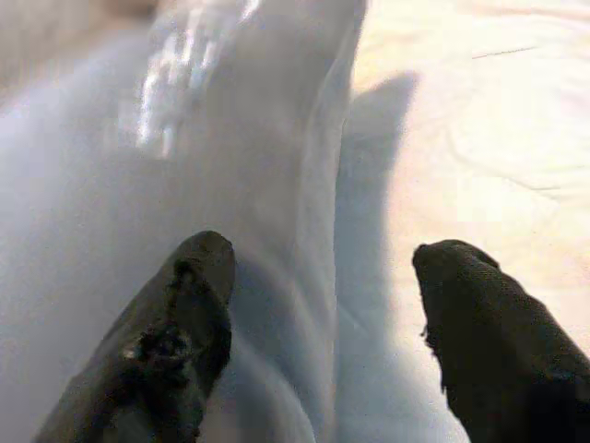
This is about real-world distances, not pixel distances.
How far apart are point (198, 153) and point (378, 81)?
0.229 meters

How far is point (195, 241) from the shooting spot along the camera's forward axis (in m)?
0.091

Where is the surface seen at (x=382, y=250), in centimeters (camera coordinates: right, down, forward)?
(5.2, 2.0, 22.3)

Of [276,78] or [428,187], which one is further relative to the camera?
[428,187]

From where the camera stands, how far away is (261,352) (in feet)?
0.325

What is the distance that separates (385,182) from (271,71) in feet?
0.380

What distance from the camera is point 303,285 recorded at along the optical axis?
130 millimetres

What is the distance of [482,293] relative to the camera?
74mm

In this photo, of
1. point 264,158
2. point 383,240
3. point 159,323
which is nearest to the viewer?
point 159,323

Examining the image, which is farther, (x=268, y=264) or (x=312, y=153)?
(x=312, y=153)

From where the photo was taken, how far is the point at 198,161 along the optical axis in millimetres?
128

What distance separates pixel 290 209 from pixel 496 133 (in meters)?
0.163

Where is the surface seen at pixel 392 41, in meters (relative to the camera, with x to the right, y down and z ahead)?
(0.088, -0.159, 0.338)

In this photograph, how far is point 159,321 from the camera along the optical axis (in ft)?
0.210

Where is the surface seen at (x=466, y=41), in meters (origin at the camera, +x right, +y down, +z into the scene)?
(0.135, -0.137, 0.291)

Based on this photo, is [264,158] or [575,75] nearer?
[264,158]

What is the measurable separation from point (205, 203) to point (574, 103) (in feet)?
0.730

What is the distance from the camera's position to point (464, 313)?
75 mm

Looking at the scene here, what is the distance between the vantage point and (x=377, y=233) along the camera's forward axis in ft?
0.761

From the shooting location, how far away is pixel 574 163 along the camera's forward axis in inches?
7.69

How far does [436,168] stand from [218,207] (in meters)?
0.165

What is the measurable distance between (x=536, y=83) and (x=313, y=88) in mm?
155

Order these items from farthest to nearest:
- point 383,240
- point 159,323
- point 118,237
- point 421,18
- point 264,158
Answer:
point 421,18, point 383,240, point 264,158, point 118,237, point 159,323
